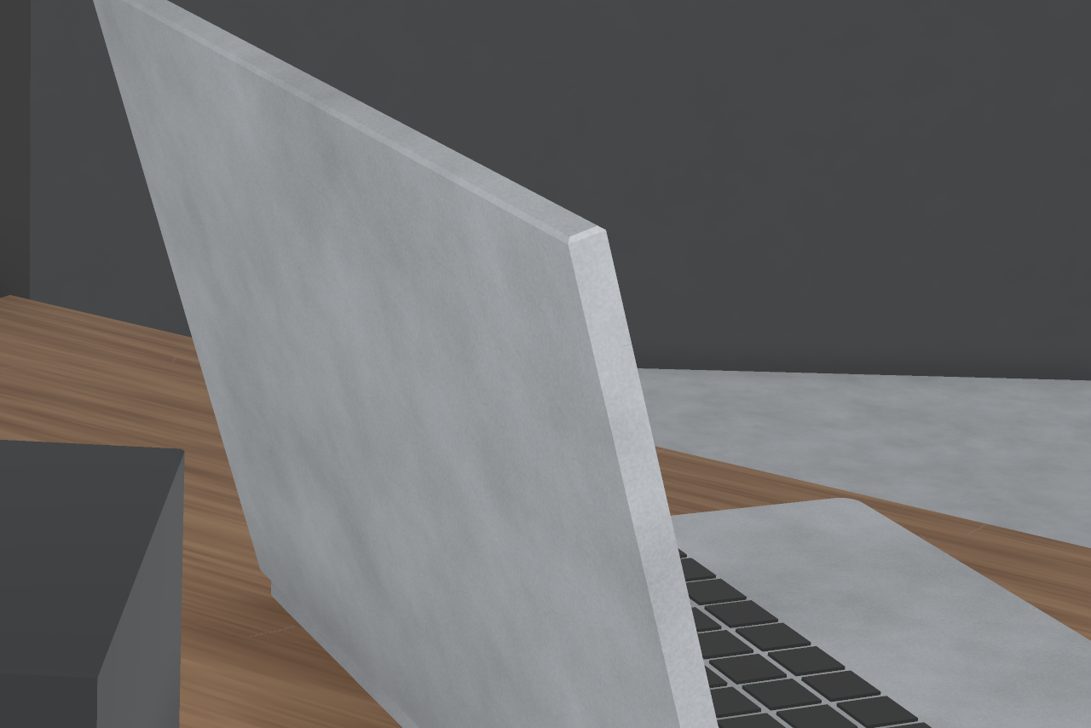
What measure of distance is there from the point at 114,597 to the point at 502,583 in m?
0.086

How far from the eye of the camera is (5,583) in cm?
62.6

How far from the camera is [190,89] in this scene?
0.725 m

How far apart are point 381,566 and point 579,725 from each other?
0.120 m

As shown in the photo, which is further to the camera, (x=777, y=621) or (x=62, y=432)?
(x=62, y=432)

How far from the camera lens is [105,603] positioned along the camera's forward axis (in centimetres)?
61.8

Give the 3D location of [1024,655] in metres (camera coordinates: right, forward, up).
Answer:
(0.138, 0.813, -0.084)

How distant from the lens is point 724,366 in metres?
3.502

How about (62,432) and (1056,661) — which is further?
(62,432)

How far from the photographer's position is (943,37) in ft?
11.186

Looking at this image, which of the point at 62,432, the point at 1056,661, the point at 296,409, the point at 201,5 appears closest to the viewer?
the point at 296,409

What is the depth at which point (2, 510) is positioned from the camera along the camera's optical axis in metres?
0.672

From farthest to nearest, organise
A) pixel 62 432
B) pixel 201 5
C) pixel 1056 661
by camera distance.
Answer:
1. pixel 201 5
2. pixel 62 432
3. pixel 1056 661

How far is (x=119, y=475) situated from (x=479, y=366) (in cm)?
14.6

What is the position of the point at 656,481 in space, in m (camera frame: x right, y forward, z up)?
(0.021, 0.541, -0.023)

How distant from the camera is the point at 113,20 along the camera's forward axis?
0.773m

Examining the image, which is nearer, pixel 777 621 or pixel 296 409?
pixel 296 409

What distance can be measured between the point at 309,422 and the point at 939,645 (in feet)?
0.670

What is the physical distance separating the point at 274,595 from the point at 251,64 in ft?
0.757

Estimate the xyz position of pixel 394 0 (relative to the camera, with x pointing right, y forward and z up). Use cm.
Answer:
(-17.9, 333.6, 43.1)

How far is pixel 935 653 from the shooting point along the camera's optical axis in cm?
81.1

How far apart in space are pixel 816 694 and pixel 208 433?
1.021 feet

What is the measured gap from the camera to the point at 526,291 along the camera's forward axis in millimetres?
548
